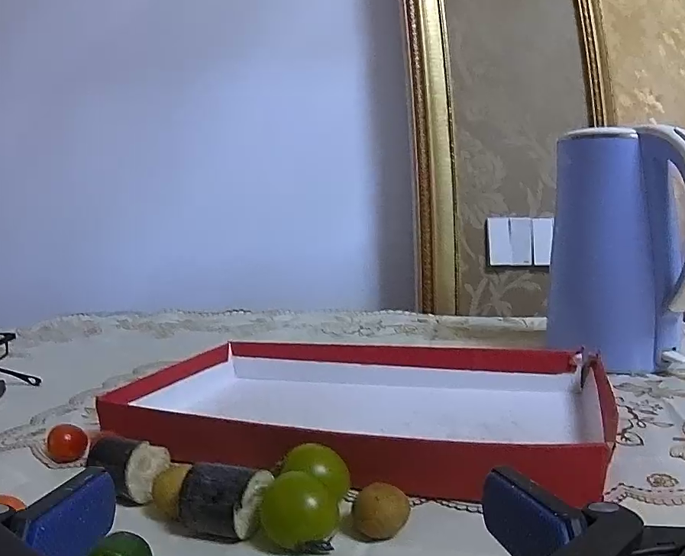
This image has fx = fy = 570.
Q1. Is the spot at pixel (627, 123) at less than 700 mm from the camera?
A1. no

Q2. Tell me how far into the scene the spot at pixel (399, 477) sits, measured from the camera. I need it in millimeters. A rough figure will do.
A2. 276 mm

Q3. Work out how far the spot at pixel (449, 148) is from the camera's viewpoint. I need it in millimeters. A rough figure will do.
A3. 1035 mm

Q4. what depth is the spot at pixel (108, 229) at
I need it in millimeters. A rough figure will do.
A4. 1181 mm

Q5. More than 1000 mm between the camera and the spot at pixel (576, 273)?
A5. no

Q6. Say the depth of the spot at pixel (530, 412). I need it in millimeters. A rough figure will do.
A6. 385 mm

Q7. I'd like the distance from the camera to the spot at pixel (37, 200). I need it in millimeters. A rough figure will do.
A7. 1185 mm

